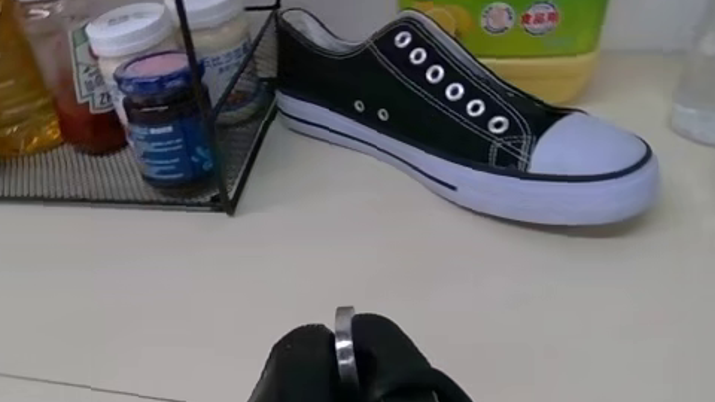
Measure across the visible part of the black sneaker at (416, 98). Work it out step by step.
True span ≈ 26.8 cm
Opposite edges: (279, 36), (651, 204)
Apparent span = √((651 − 279)² + (204 − 36)²) = 408 px
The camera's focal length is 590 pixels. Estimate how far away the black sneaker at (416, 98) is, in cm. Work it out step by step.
Distance from the camera = focal length × true span ÷ apparent span = 590 × 26.8 ÷ 408 = 38.8 cm
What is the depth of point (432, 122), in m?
0.359
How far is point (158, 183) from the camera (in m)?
0.396
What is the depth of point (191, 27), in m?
0.399
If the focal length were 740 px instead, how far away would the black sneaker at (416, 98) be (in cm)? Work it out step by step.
Distance from the camera = focal length × true span ÷ apparent span = 740 × 26.8 ÷ 408 = 48.6 cm
